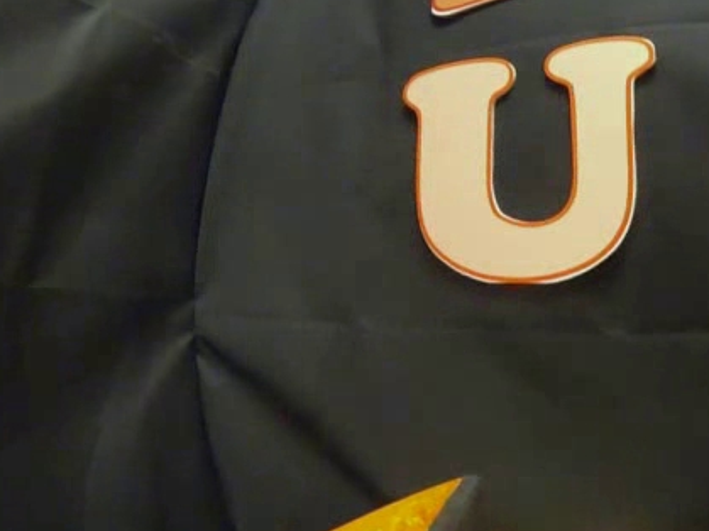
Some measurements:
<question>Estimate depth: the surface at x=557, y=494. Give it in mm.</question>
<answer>About 585 mm from the camera.</answer>
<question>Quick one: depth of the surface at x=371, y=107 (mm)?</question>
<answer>Estimated at 726 mm.</answer>
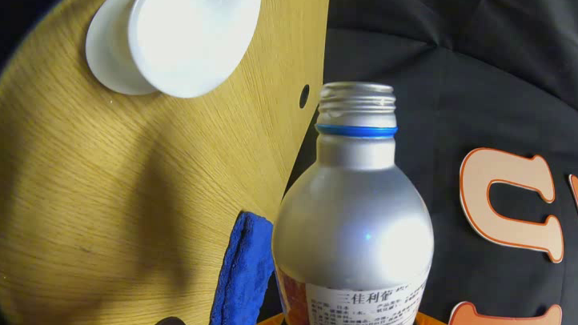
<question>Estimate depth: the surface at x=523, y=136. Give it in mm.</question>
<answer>About 440 mm from the camera.</answer>
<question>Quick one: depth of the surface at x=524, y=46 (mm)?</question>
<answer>Estimated at 465 mm.</answer>
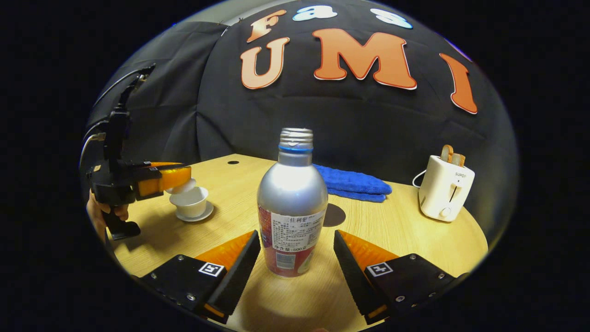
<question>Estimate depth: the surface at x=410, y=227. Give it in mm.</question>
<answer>About 208 mm from the camera.</answer>
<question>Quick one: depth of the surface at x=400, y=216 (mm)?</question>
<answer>Estimated at 245 mm.</answer>
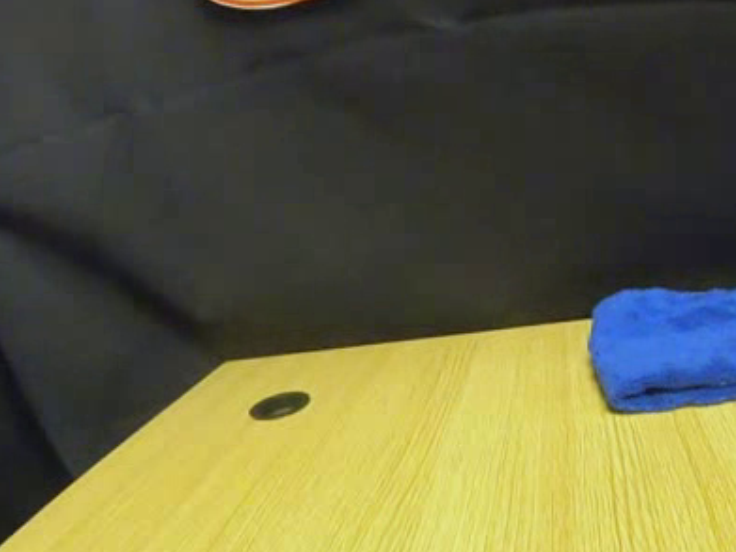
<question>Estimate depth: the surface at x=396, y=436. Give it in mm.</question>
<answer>About 433 mm from the camera.</answer>
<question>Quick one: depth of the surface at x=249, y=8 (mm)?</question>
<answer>Estimated at 539 mm.</answer>
